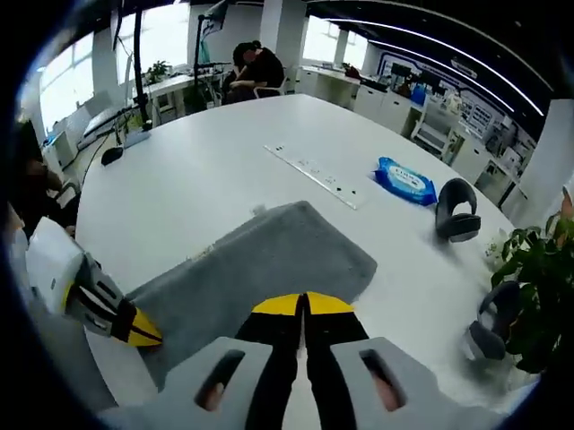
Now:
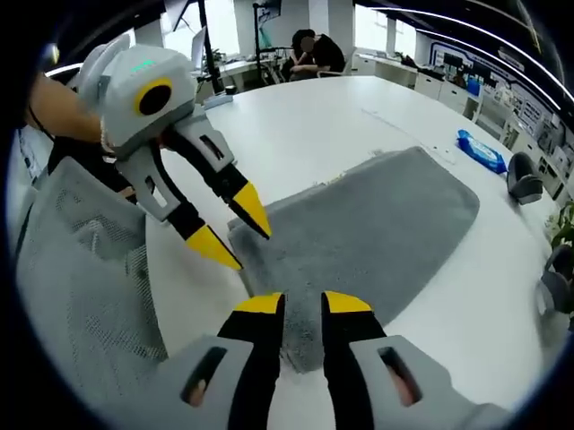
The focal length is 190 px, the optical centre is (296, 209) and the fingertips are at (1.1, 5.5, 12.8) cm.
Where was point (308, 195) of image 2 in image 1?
[175, 275]
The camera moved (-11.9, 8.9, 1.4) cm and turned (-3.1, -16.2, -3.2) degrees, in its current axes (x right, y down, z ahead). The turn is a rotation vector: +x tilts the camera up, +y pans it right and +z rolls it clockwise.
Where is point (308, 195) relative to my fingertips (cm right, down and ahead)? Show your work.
Same point in image 1: (175, 275)
Lens distortion: too large to triangulate
Depth by eye ≈ 25.3 cm
Right of the camera = (x - centre x) × depth / focal length = (308 - 296) × 25.3 / 190 = 1.6 cm
Down from the camera = (y - centre y) × depth / focal length = (195 - 209) × 25.3 / 190 = -1.9 cm
From the fingertips = (right, down, depth) - fingertips = (1.6, -1.9, 25.3) - (1.1, 5.5, 12.8) = (0.5, -7.4, 12.5) cm
Would the fingertips close on that exact spot? no
